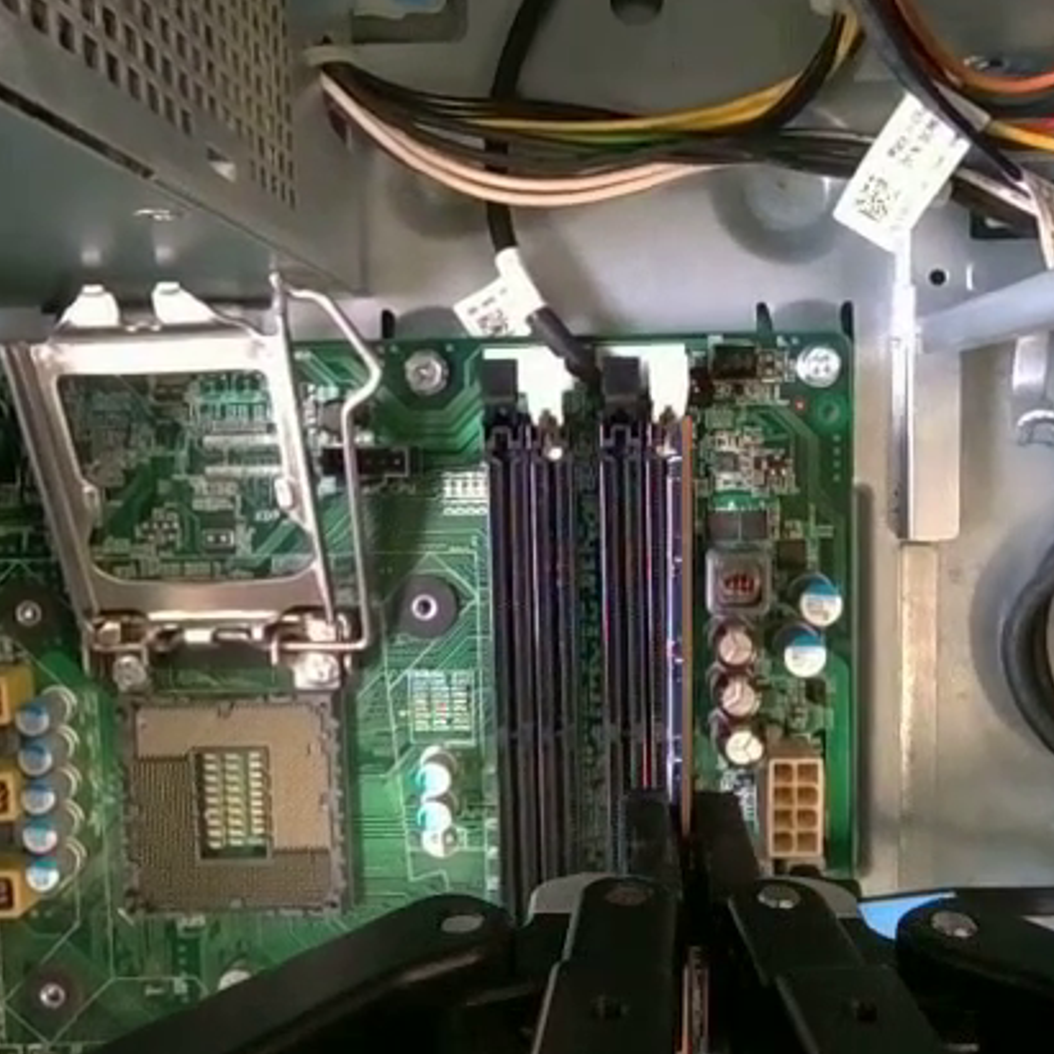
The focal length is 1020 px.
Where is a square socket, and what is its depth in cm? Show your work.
Position in the image: (239, 809)
Endpoints: (232, 706), (238, 911)
Size in the image = sqrt((238 - 232)**2 + (911 - 706)**2) = 205 px
Actual size ~ 4.0 cm
Depth = focal length * actual size / size in the image = 1020 * 4.0 / 205 = 19.9 cm
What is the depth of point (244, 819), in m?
0.192
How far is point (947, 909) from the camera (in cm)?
10.7
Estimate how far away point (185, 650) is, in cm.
18.8
